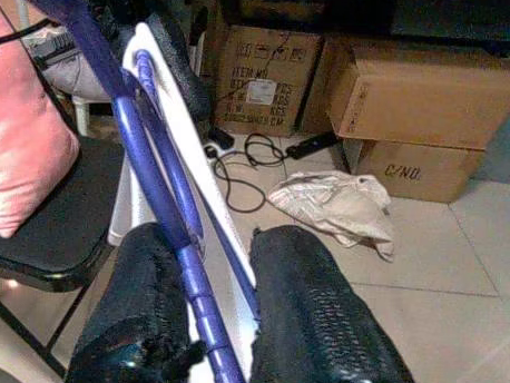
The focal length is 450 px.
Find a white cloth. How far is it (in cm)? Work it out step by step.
Location: (343, 205)
Edge pixels: (279, 184), (390, 222)
Apparent size = sqrt((390 - 279)**2 + (222 - 184)**2) = 117 px
Physical size ~ 33.2 cm
Depth = focal length * physical size / apparent size = 450 * 33.2 / 117 = 127.7 cm
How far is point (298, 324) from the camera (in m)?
0.066
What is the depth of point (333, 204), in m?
1.272
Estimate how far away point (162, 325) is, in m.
0.066
